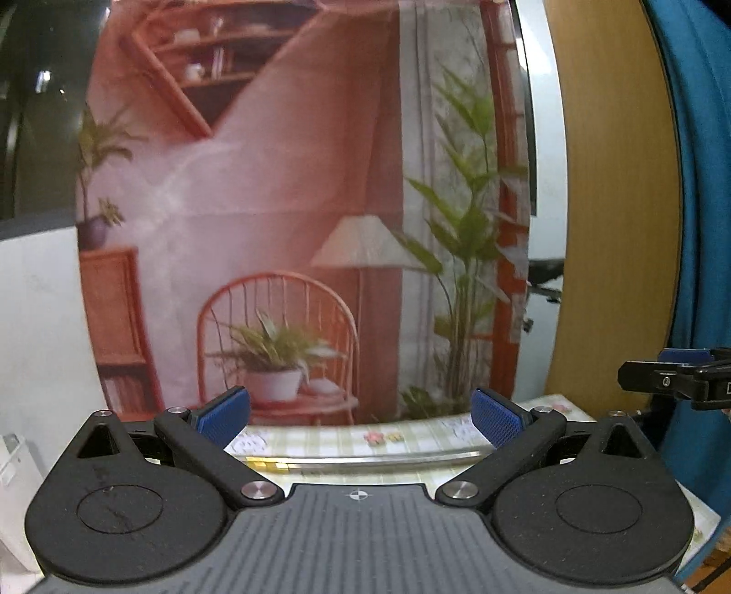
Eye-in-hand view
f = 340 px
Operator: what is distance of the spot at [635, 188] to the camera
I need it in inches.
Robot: 21.4 in.
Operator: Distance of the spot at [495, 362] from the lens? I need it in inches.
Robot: 36.6 in.
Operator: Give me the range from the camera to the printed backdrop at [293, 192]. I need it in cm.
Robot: 73.8 cm.
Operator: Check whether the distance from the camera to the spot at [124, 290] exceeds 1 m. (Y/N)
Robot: N.
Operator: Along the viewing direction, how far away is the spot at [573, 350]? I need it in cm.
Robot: 74.1 cm.
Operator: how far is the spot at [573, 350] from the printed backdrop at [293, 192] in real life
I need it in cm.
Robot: 79.0 cm.
